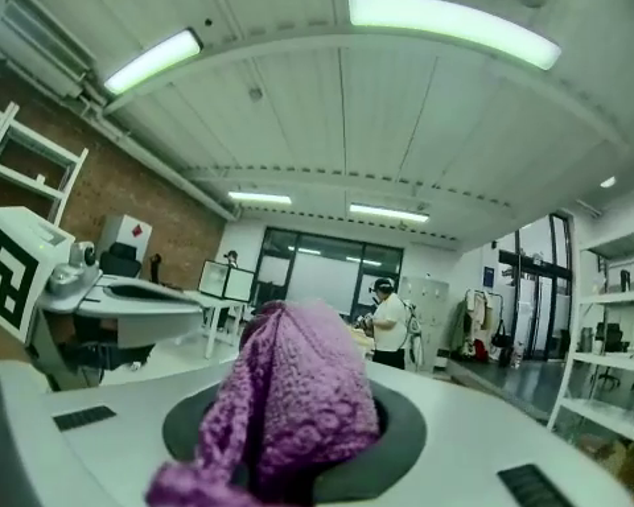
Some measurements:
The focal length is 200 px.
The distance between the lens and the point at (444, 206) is 3.02 m.
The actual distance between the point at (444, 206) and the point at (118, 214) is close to 5.27 m.
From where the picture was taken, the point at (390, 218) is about 4.04 m away.
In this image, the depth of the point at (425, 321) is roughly 3.58 m.
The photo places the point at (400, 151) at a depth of 2.13 m.
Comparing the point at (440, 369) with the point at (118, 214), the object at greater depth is the point at (440, 369).
